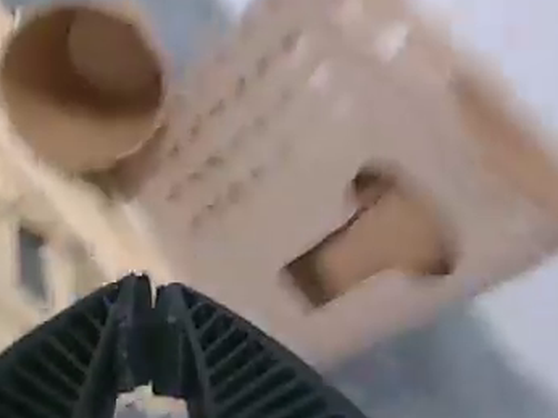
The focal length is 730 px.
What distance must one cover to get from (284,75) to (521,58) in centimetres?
23.5

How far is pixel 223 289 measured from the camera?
31.6cm

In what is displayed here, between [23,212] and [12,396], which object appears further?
[23,212]

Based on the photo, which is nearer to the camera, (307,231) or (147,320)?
(147,320)

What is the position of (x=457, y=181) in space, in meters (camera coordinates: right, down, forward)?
(0.058, -0.009, 0.247)

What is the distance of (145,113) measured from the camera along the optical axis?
320 mm

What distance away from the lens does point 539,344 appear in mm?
506

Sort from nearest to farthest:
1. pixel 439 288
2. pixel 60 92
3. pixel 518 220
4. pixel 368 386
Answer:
pixel 518 220 < pixel 439 288 < pixel 60 92 < pixel 368 386

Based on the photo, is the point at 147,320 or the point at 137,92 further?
the point at 137,92

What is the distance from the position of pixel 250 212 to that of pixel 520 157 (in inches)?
4.25

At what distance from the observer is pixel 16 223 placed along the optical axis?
300 mm

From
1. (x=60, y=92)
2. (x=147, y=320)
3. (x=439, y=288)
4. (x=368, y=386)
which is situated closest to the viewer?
(x=147, y=320)

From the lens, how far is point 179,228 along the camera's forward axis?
0.32 meters

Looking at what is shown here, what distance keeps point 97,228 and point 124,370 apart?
0.751 ft

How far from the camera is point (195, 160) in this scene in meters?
0.30

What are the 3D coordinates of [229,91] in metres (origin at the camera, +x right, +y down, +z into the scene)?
(-0.019, -0.047, 0.286)

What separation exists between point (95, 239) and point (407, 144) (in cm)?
15.2

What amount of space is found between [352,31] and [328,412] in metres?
0.18

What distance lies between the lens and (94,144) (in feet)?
1.05

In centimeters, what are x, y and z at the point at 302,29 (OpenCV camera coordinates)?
(0.9, -6.5, 26.1)

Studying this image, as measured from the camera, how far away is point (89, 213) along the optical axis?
0.33 metres

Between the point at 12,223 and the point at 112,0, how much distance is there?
0.21m

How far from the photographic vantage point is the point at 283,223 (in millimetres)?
290
